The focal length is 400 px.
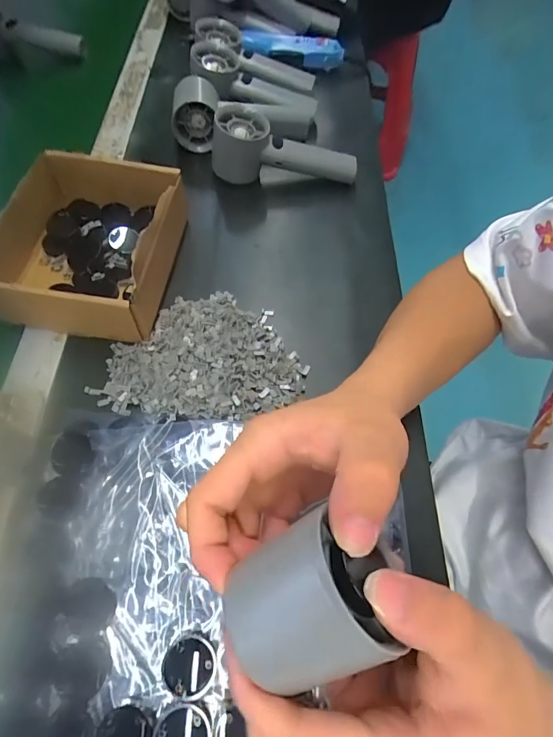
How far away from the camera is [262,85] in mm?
492

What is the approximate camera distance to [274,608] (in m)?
0.147

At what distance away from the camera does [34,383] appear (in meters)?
0.317

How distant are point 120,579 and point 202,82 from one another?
1.660 ft

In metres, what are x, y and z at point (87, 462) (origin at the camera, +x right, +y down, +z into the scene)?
(-0.136, 0.068, 0.286)

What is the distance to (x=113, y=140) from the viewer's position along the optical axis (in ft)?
1.616

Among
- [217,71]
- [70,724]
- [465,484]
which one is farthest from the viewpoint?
[217,71]

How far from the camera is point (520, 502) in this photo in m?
0.365

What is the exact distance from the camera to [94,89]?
591 millimetres

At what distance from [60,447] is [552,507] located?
359mm

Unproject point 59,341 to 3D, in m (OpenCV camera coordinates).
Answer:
(-0.188, -0.023, 0.347)

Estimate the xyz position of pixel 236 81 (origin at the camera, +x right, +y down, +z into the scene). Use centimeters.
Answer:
(-4.8, -34.6, 49.2)

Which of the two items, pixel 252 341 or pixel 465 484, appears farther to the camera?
pixel 465 484

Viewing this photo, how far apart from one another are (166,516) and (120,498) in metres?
0.036

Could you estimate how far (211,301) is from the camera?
367mm

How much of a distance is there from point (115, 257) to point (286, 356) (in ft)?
0.635

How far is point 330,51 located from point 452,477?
1.944 ft

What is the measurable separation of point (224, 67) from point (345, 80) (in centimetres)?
23.3

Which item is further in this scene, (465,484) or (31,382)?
(465,484)

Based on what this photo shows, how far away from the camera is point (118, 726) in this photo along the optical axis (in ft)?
0.704

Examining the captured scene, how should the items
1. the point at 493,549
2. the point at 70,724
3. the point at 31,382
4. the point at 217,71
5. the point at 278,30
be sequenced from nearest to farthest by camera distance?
the point at 70,724, the point at 31,382, the point at 493,549, the point at 217,71, the point at 278,30

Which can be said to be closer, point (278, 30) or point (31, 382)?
point (31, 382)

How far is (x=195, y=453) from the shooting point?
0.950 feet
